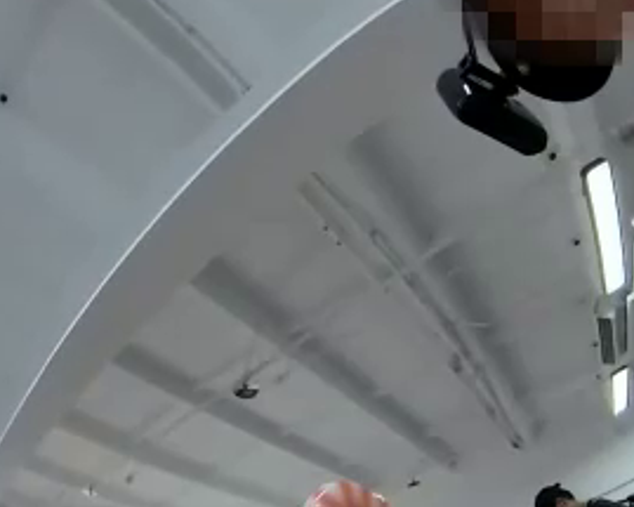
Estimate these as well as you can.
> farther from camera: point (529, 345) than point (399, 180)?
yep
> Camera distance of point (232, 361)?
3.56 meters, roughly.
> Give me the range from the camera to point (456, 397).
Its depth is about 4.23 meters.
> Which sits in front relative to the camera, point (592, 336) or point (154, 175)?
Closer: point (154, 175)
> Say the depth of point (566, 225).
2.76 meters or so.
